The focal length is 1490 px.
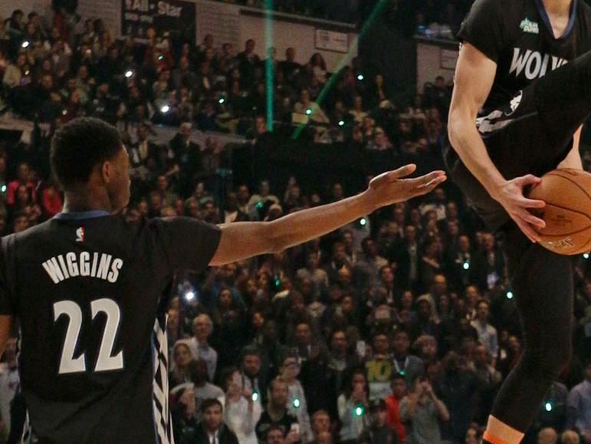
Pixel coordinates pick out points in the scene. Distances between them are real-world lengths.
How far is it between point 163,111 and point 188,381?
736 centimetres

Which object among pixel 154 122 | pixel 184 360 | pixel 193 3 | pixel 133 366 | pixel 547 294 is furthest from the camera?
pixel 193 3

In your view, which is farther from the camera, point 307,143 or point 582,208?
point 307,143

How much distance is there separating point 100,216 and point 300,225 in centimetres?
70

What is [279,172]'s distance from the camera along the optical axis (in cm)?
2186

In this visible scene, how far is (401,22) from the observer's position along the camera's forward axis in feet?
99.7

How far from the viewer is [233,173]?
843 inches

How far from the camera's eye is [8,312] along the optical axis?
5.05 metres

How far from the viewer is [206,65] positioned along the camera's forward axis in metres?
22.5

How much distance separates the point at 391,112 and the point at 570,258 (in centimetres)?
1752

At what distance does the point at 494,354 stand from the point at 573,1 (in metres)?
11.3

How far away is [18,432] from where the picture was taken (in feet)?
44.2

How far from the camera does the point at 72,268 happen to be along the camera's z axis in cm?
496

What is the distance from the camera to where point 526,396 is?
6397 mm

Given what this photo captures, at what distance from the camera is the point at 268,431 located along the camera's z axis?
1464cm

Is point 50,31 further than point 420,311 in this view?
Yes

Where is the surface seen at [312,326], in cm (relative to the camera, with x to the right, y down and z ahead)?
(18, 112, 1610)

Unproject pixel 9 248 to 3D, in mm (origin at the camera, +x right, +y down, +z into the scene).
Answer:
(-955, 89, 5069)

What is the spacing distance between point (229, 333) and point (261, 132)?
6.84 metres

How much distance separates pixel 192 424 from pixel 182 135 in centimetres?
658

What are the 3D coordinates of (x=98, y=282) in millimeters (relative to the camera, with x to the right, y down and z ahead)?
(-646, 199, 4966)

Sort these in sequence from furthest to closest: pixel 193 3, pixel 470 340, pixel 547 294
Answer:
pixel 193 3, pixel 470 340, pixel 547 294

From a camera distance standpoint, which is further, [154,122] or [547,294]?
[154,122]
